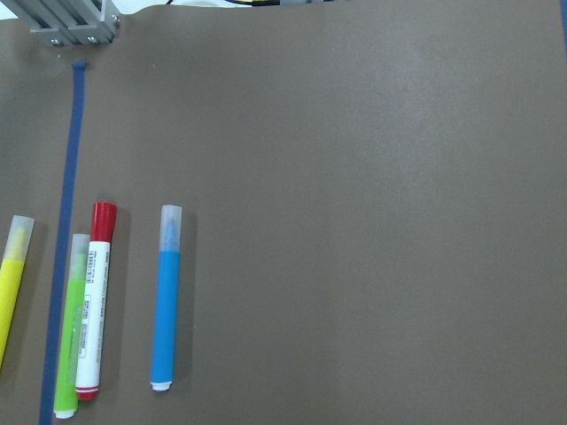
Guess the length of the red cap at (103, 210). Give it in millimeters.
30 millimeters
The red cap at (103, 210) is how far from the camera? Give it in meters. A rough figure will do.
0.32 meters
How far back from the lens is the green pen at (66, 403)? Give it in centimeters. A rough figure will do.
29 centimeters
